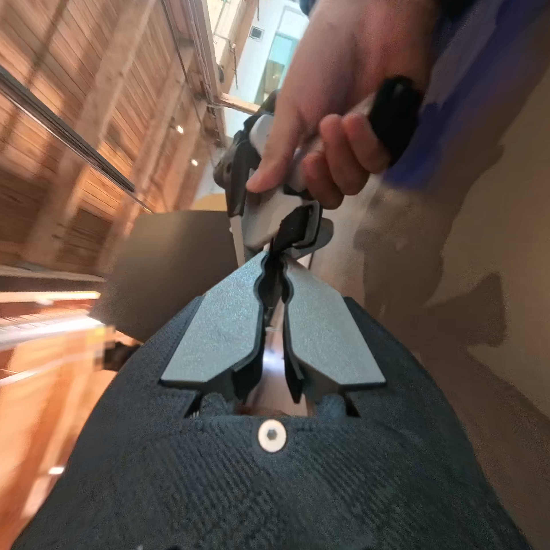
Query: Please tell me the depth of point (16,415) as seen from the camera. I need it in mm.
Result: 3187 millimeters
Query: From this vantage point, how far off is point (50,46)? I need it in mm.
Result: 2342 millimeters
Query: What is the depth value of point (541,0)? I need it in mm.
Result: 106 millimeters
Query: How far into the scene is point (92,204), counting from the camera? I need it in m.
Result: 3.438 meters
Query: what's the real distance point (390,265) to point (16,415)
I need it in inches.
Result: 201.7 inches
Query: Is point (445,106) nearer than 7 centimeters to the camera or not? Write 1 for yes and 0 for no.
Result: 0
